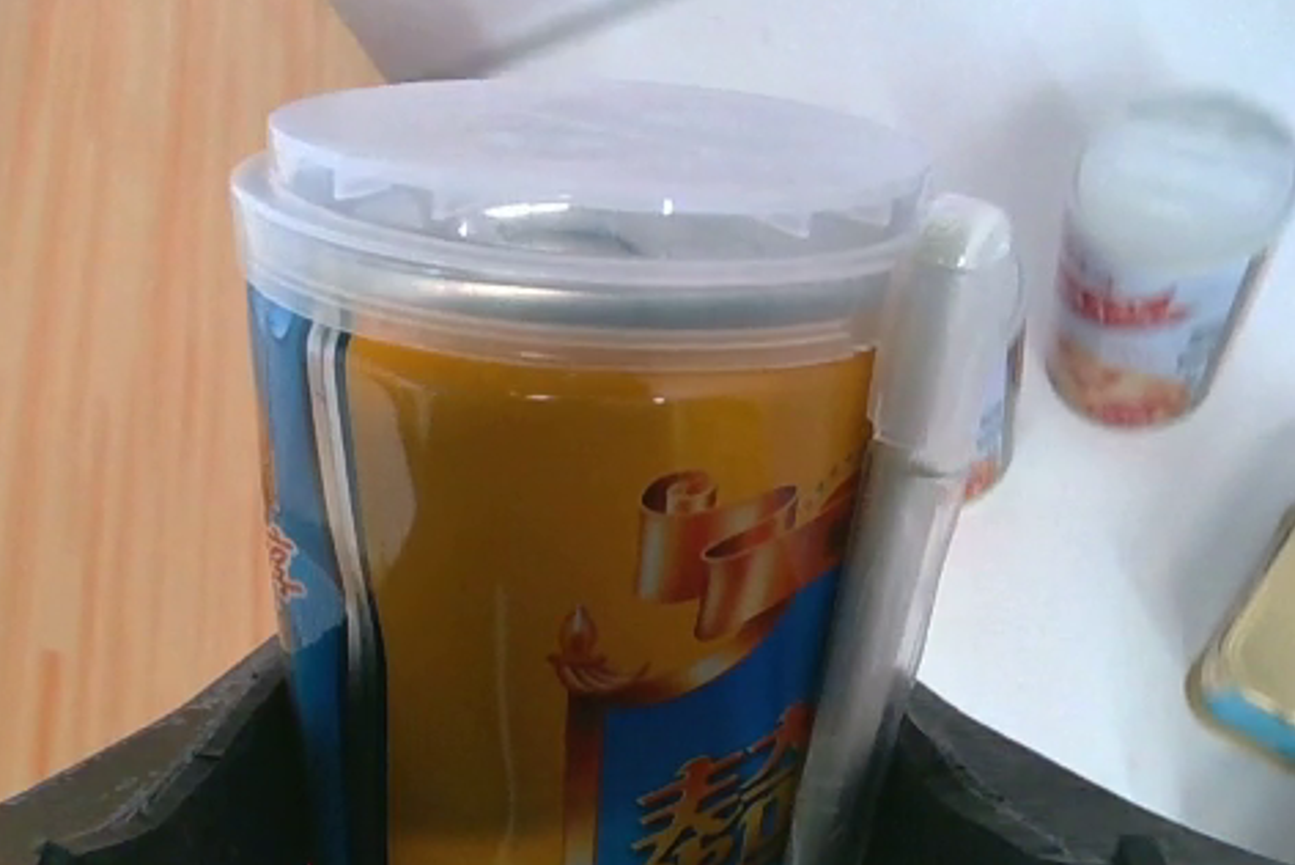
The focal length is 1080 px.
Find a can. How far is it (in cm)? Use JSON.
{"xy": [1189, 185], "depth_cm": 32.6}
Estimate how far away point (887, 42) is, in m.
0.53
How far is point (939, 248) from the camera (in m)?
0.08
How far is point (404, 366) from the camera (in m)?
0.08
